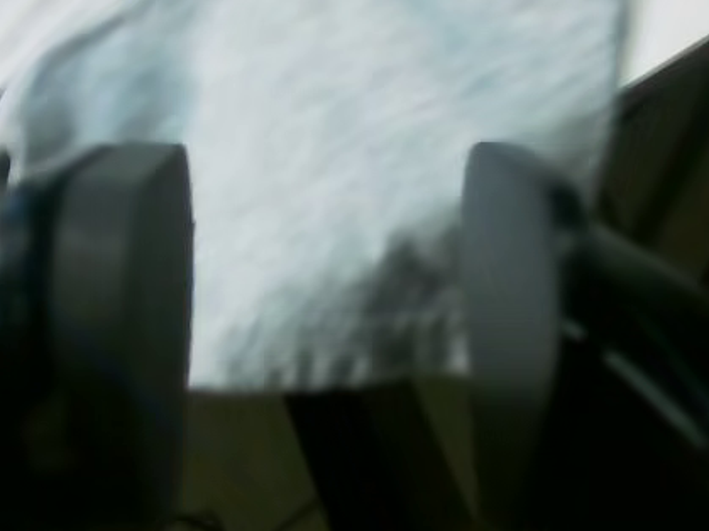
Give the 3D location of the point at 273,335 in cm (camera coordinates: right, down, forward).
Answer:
(-1.9, 1.7, 22.5)

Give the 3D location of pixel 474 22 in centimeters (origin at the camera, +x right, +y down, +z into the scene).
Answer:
(3.0, -6.0, 22.7)

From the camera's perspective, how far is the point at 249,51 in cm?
25.9

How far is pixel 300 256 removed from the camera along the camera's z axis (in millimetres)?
227

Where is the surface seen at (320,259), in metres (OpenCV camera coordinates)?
(-0.008, -0.001, 0.224)

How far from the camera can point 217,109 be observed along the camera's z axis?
0.843 ft

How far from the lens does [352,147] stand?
230 millimetres

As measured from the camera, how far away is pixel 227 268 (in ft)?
0.77

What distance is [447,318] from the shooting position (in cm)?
21.1

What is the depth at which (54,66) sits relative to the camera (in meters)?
0.29

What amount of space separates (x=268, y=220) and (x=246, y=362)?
3.6 centimetres

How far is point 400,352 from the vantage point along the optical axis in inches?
8.42

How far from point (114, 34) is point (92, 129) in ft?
0.11

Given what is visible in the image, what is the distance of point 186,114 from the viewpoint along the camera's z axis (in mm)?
261
